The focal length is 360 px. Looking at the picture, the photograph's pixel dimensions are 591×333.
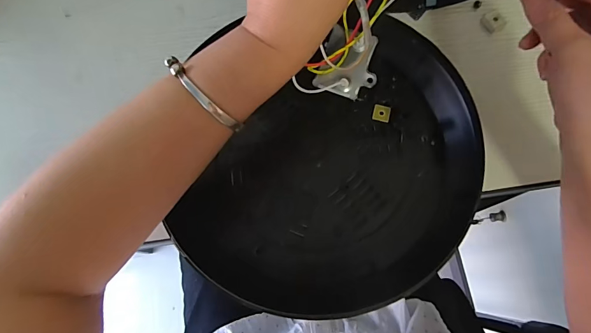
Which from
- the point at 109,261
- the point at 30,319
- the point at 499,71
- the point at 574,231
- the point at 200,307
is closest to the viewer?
the point at 30,319

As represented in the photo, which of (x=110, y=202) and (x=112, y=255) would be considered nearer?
(x=110, y=202)

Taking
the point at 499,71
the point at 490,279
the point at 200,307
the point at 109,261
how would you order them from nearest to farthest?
the point at 109,261 → the point at 499,71 → the point at 200,307 → the point at 490,279

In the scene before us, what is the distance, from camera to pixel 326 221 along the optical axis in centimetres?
29.6

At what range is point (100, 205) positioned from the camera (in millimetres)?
185

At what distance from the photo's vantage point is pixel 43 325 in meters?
0.18

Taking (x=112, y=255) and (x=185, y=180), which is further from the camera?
(x=185, y=180)

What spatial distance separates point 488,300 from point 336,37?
0.80m

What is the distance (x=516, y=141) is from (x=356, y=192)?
153 millimetres

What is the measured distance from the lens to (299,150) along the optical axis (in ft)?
1.04

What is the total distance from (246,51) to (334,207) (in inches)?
5.88

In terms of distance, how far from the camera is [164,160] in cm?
20.5

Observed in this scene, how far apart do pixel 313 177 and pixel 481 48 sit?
0.687ft

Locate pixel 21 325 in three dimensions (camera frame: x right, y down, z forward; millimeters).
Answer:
(-132, 77, 174)

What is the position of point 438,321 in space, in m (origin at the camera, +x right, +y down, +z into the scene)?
(0.174, 0.189, 0.439)

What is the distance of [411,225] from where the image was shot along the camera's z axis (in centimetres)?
28.6

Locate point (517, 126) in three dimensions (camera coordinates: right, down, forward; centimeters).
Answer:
(19.9, -3.6, 32.4)

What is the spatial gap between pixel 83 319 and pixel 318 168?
0.20 metres

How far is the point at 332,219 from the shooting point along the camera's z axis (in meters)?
0.30

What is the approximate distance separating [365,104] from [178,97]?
0.580 feet

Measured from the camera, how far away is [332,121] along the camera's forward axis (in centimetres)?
32.3

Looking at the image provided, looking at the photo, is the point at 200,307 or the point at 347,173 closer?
the point at 347,173

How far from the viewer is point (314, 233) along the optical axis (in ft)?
0.96
